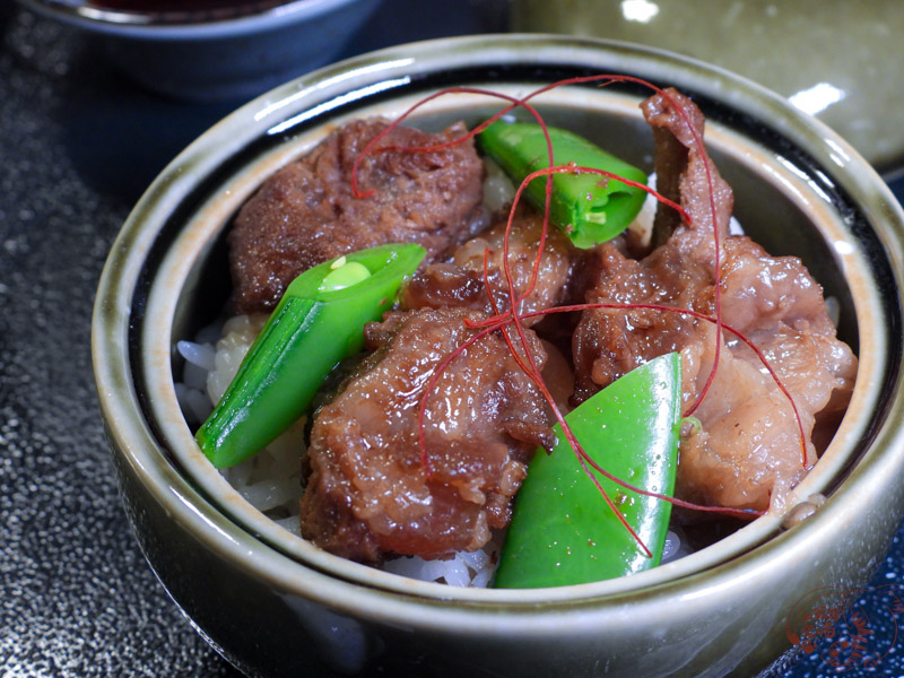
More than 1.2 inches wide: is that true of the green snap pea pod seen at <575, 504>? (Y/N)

N.

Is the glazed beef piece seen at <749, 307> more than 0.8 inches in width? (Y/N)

Y.

